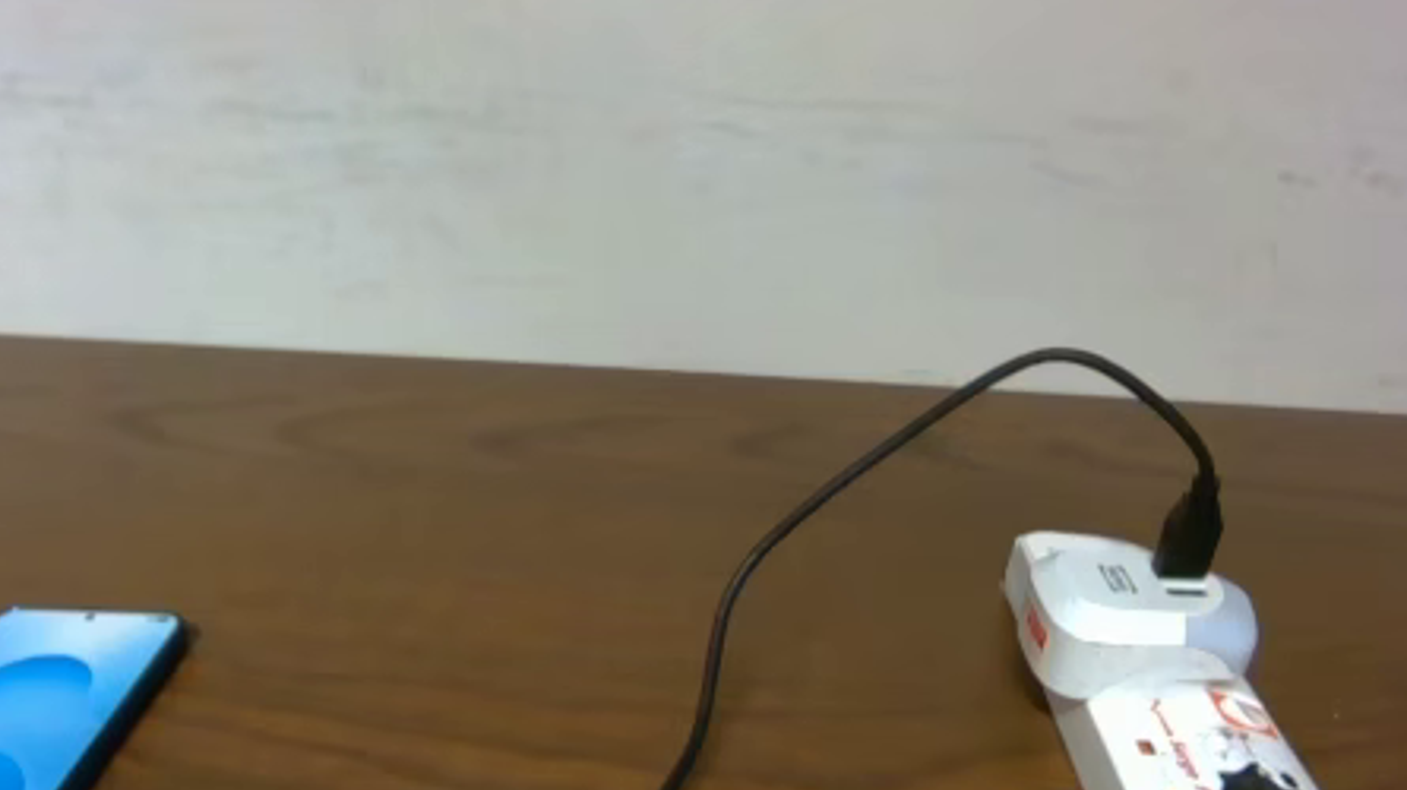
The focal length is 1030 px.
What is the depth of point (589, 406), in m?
0.569
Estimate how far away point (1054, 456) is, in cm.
53.6
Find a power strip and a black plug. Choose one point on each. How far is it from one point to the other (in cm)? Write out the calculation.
Power strip: at (1136, 643), depth ≈ 32.0 cm
Black plug: at (1193, 522), depth ≈ 32.5 cm
Offset across the image ≈ 4.3 cm
Depth offset = 32.5 - 32.0 = 0.5 cm
Total distance = √(offset across the image² + depth offset²) = √(4.3² + 0.5²) = 4.3 cm
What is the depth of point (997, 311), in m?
0.580
